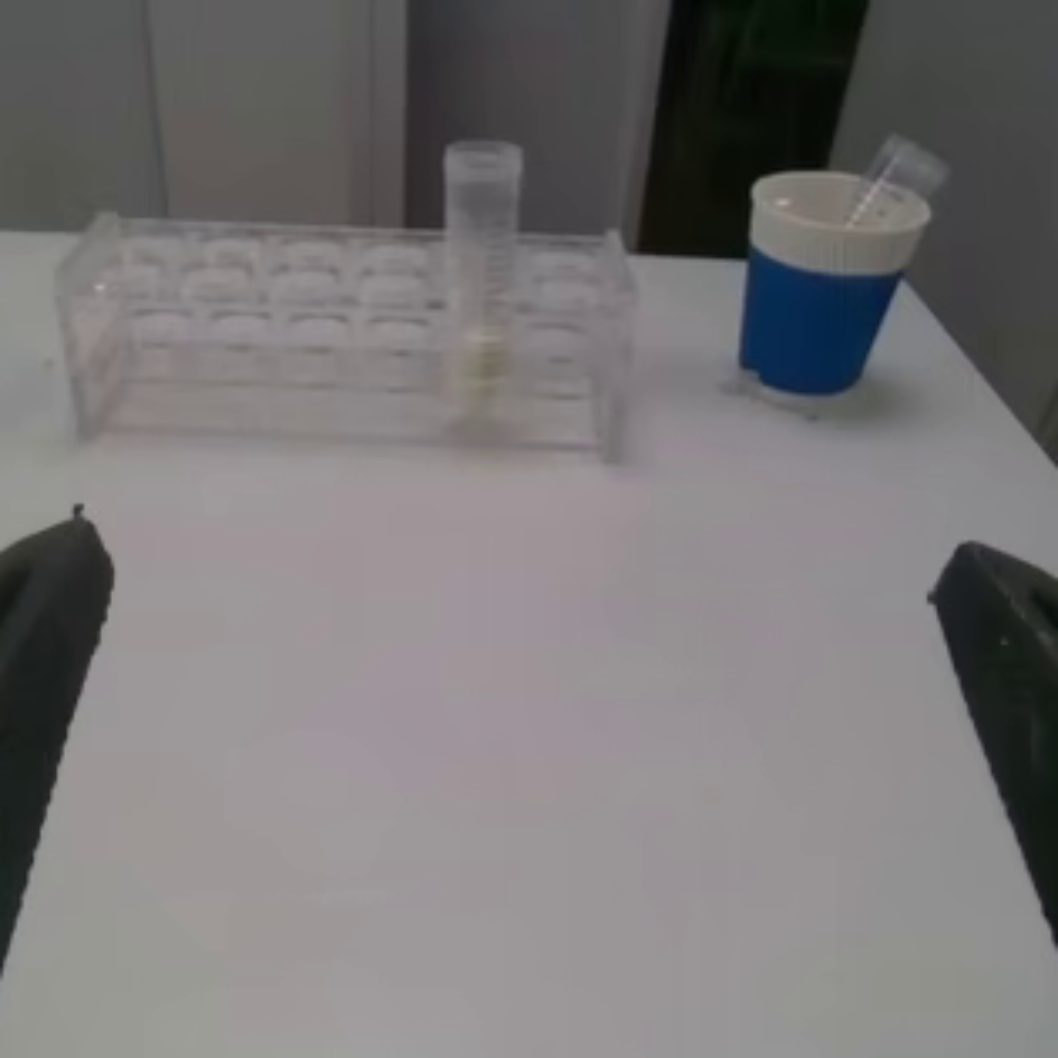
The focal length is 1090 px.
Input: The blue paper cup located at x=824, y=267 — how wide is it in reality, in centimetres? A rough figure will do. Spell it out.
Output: seven centimetres
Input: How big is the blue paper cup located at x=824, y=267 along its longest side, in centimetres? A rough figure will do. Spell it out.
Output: ten centimetres
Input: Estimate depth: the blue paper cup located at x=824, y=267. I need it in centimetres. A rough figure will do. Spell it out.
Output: forty-seven centimetres
